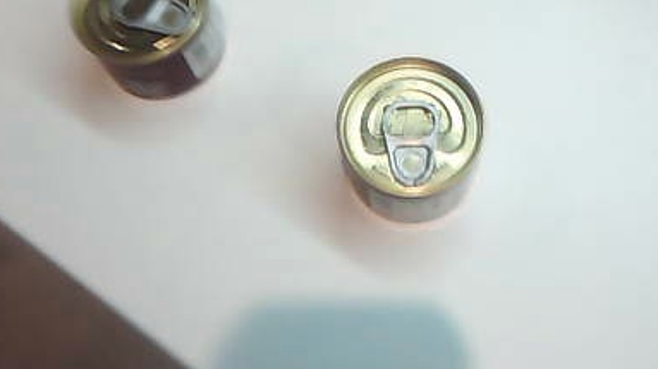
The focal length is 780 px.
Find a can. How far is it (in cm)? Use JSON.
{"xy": [409, 117], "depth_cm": 29.0}
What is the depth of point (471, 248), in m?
0.303
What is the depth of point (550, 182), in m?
0.313
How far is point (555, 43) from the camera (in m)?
0.342
